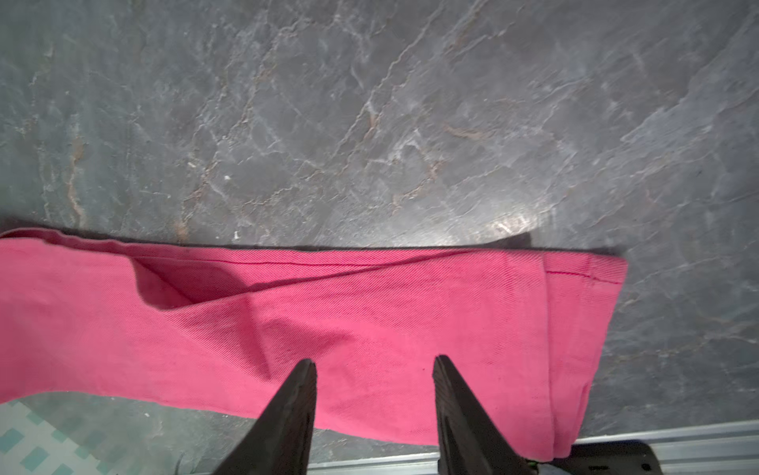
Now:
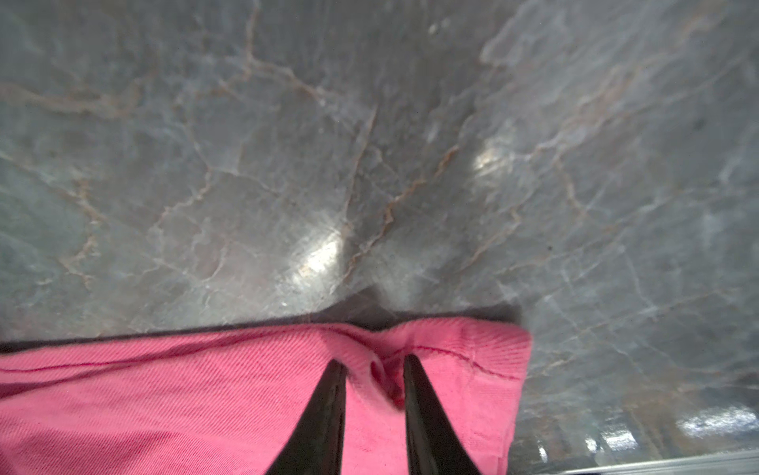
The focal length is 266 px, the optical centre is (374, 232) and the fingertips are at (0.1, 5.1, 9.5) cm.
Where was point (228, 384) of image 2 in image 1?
[436, 282]
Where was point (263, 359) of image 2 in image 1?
[465, 265]
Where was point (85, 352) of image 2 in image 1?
[351, 256]
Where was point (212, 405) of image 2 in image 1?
[418, 299]
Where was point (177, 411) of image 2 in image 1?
[393, 302]
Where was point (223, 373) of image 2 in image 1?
[436, 273]
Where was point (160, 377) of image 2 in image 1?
[395, 275]
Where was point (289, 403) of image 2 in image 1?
[462, 303]
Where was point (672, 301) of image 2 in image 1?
[695, 260]
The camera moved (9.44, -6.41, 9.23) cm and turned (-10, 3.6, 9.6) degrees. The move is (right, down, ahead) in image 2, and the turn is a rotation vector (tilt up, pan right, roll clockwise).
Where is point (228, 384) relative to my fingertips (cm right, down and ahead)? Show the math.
Same point in image 1: (436, 282)
Lens distortion: small
Corrected for the turn = (436, 282) rotated by (10, -3.6, -9.6) degrees = (421, 226)
Parallax in x = 421 − 228 = 193 px
Pixels from centre = 421 − 374 = 47 px
Depth = (focal length × move right − pixels from centre × move ahead) / parallax = (266 × 9.44 − 47 × 9.23) / 193 = (2511.04 − 433.81) / 193 = 2077.23 / 193 = 10.8 cm
Right of the camera ≈ -5.9 cm
Down from the camera ≈ 5.7 cm
Offset = (right, down, depth) − fingertips = (-5.9, 5.7, 10.8) − (0.1, 5.1, 9.5) = (-6.0, 0.6, 1.3) cm
Would the fingertips close on that exact spot? no
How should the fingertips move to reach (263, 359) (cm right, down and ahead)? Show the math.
Same point in image 1: (465, 265)
Lens distortion: small
Corrected for the turn = (465, 265) rotated by (10, -3.6, -9.6) degrees = (447, 204)
Parallax in x = 447 − 263 = 184 px
Pixels from centre = 447 − 374 = 73 px
Depth = (focal length × move right − pixels from centre × move ahead) / parallax = (266 × 9.44 − 73 × 9.23) / 184 = (2511.04 − 673.79) / 184 = 1837.25 / 184 = 10.0 cm
Right of the camera ≈ -4.2 cm
Down from the camera ≈ 4.5 cm
Offset = (right, down, depth) − fingertips = (-4.2, 4.5, 10.0) − (0.1, 5.1, 9.5) = (-4.3, -0.6, 0.5) cm
Would the fingertips close on that exact spot? maybe
